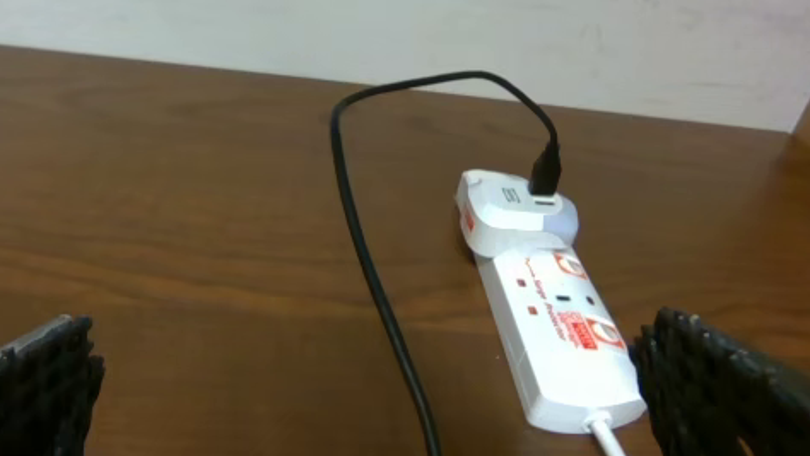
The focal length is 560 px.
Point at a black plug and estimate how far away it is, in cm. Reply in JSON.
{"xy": [539, 183], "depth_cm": 37.5}
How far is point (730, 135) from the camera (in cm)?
61.4
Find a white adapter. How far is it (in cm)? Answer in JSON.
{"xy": [573, 371], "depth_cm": 28.4}
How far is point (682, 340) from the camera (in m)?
0.081
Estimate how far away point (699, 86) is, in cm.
62.3
